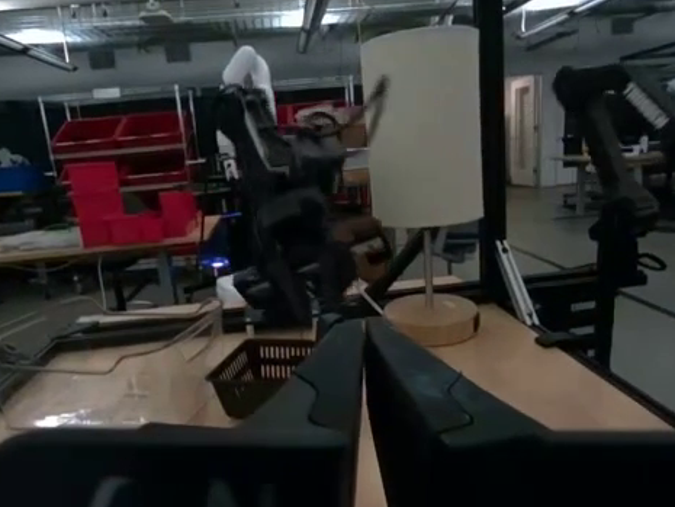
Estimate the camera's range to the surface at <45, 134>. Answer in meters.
4.72 m

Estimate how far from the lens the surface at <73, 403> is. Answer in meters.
0.58 m

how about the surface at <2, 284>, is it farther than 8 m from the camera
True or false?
false

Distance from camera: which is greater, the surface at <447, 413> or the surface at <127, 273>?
the surface at <127, 273>

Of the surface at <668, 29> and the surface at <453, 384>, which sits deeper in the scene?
the surface at <668, 29>

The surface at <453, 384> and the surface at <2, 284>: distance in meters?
4.47 m

